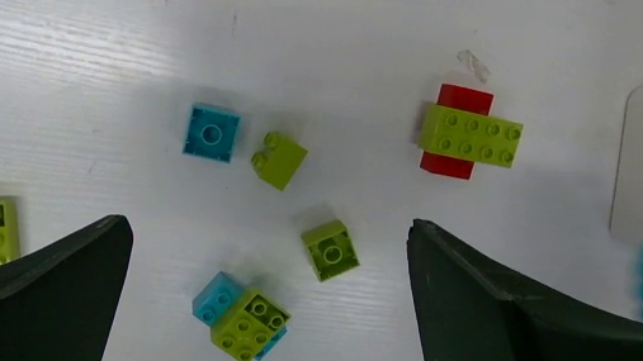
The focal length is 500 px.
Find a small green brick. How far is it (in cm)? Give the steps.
Position in the image: (454, 133)
Edge pixels: (424, 126), (516, 147)
Span in the image = sqrt((516 - 424)^2 + (147 - 126)^2) = 94 px
Physical span ≈ 6.6 cm
Distance = focal length * physical span / span in the image = 500 * 6.6 / 94 = 35.1 cm
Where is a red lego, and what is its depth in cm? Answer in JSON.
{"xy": [457, 98], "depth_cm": 34.4}
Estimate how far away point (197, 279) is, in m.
0.360
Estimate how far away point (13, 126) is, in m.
0.315
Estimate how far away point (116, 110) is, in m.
0.324
